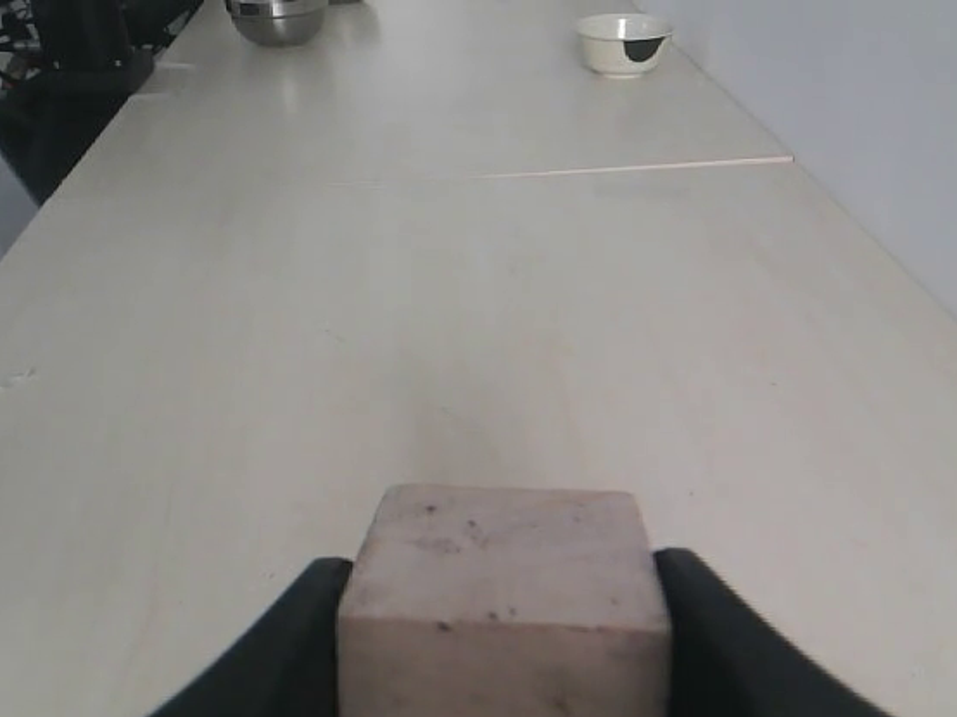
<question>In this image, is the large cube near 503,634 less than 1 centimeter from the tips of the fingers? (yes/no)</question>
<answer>no</answer>
